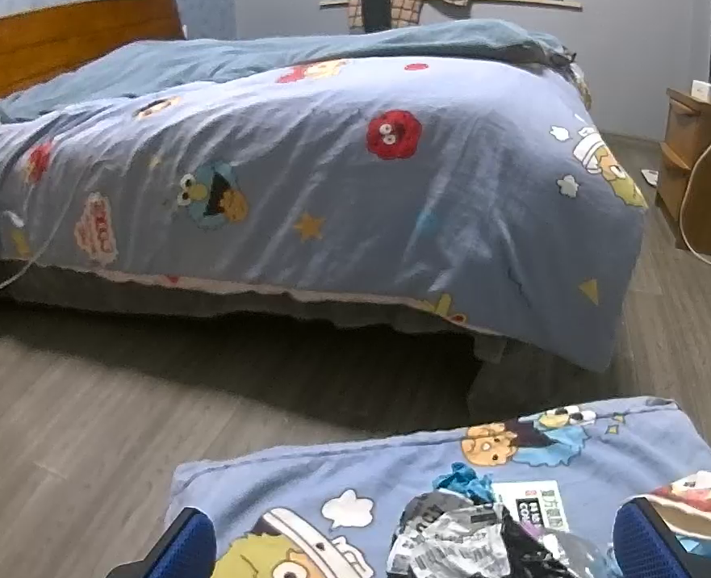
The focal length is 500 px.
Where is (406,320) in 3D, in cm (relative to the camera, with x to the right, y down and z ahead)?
(7.9, 5.0, 77.6)

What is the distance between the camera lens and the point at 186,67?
1.273 m

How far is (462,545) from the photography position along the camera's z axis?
0.876ft

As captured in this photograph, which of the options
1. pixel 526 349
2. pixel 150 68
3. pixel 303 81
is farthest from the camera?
pixel 150 68

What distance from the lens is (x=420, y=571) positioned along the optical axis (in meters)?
0.252

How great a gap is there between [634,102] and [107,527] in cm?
327.7

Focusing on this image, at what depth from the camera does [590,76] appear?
2.650m

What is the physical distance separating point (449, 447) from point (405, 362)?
0.500m

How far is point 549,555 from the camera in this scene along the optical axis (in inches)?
9.93

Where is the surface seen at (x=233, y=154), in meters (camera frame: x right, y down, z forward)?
(-0.200, -0.222, 0.777)

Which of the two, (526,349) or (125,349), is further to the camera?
(125,349)

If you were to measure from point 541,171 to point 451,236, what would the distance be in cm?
15.0

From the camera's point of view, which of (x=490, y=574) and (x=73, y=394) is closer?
(x=490, y=574)

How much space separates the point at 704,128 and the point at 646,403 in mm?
1190

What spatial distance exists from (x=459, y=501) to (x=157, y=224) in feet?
2.519

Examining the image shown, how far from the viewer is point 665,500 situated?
30.5 centimetres

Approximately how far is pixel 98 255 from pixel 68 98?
2.720 feet

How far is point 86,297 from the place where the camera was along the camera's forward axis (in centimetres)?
111.6

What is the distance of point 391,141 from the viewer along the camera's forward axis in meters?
0.676

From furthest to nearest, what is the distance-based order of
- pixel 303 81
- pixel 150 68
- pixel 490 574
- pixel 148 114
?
pixel 150 68
pixel 148 114
pixel 303 81
pixel 490 574

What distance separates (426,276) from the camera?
69.0 cm

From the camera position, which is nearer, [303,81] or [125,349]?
[303,81]

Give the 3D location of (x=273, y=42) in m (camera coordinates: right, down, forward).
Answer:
(-0.253, -0.722, 1.313)
